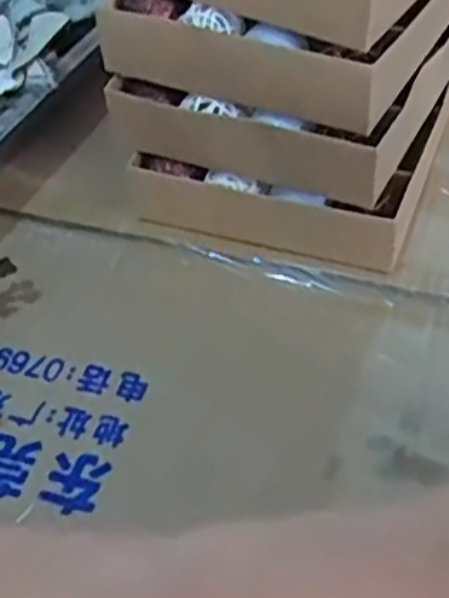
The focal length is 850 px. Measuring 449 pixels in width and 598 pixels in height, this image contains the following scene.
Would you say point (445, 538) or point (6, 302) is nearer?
point (445, 538)

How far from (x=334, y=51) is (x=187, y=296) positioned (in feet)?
0.522

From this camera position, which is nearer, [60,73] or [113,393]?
[113,393]

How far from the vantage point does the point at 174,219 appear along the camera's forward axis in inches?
20.12

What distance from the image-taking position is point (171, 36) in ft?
1.470

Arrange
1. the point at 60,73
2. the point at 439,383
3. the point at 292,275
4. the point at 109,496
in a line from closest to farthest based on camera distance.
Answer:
the point at 109,496
the point at 439,383
the point at 292,275
the point at 60,73

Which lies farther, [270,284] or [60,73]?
[60,73]

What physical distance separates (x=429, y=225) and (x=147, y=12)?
205 millimetres

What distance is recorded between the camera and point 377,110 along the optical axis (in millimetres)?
499

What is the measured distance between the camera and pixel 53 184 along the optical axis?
1.788ft

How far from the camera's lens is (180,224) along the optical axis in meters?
0.511

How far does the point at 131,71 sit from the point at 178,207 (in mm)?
82

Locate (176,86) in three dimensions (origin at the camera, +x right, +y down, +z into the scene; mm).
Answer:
(-27, -118, 471)

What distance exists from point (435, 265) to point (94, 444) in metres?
0.217

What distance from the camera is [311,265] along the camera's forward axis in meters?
0.497

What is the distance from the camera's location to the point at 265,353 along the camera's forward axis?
47.0 centimetres

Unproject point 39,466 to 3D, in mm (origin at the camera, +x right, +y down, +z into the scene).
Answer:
(-92, 83, 419)

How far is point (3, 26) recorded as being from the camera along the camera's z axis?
0.555 m

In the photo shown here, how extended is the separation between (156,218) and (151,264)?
0.096ft

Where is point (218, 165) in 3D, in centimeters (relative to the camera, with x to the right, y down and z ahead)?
(-0.3, -7.6, 48.7)

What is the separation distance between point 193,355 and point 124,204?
11.7cm

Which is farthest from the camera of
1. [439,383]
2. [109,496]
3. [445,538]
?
[439,383]

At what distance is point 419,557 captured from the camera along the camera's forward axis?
0.262m
